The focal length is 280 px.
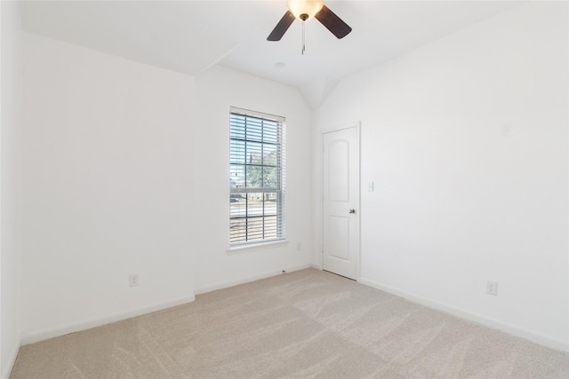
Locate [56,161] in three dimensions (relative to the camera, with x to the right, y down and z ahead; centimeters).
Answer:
(-191, -24, 233)

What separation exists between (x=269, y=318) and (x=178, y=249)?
1205 millimetres

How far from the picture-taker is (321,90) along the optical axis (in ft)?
12.8

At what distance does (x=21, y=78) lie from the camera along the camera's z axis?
219 cm

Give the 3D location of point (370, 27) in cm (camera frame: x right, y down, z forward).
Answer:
(81, -152, 262)

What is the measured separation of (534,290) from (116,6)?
12.9 ft

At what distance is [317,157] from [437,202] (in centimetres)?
186

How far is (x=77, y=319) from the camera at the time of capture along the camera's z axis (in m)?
2.40

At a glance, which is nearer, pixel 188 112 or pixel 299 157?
pixel 188 112

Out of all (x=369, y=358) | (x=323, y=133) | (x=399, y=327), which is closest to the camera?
(x=369, y=358)

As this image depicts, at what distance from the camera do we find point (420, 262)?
9.86ft

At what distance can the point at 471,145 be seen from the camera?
262 centimetres

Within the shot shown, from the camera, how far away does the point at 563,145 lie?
6.98 ft

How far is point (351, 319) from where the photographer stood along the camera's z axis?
2.59 metres

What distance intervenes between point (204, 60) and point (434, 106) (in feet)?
7.88

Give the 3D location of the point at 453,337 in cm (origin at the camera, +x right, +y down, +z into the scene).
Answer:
(139, 122, 229)

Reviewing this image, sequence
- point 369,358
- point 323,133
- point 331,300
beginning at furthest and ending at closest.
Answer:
1. point 323,133
2. point 331,300
3. point 369,358

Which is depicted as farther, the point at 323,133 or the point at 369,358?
the point at 323,133

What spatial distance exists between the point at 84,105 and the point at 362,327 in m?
3.13

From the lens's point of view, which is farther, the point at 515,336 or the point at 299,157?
the point at 299,157

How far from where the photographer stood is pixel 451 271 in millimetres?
2760

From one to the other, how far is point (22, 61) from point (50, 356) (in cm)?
226

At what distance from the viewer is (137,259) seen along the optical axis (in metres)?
2.72
